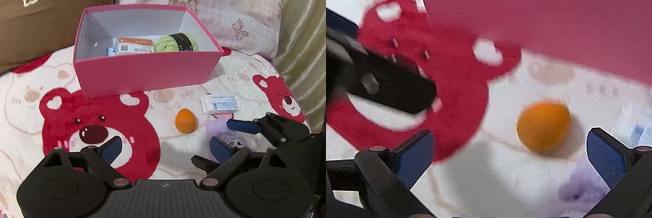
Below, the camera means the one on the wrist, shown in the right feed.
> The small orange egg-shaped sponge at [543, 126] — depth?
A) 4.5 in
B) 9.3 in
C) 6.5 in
B
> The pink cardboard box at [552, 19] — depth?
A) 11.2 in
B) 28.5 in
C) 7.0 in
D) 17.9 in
A
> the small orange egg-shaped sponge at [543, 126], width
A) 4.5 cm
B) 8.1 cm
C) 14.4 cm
A
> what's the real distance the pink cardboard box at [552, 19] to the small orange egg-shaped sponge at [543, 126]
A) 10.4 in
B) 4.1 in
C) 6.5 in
B
